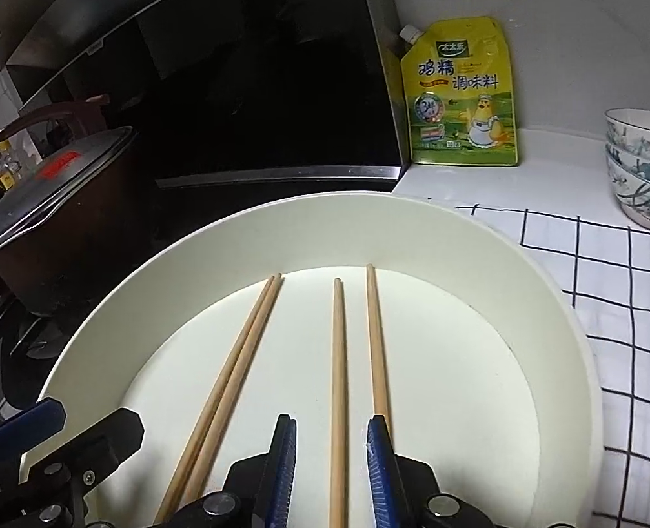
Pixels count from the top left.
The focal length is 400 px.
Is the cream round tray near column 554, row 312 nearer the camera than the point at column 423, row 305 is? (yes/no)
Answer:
Yes
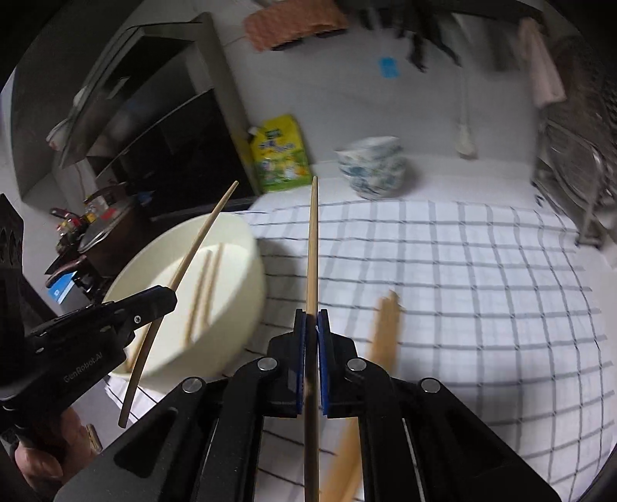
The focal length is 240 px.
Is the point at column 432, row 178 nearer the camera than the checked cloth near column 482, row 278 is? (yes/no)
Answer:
No
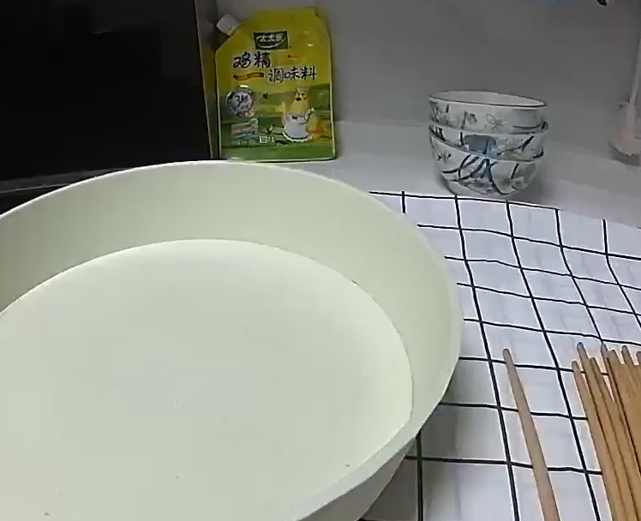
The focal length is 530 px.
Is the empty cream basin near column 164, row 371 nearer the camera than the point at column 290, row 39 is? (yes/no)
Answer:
Yes
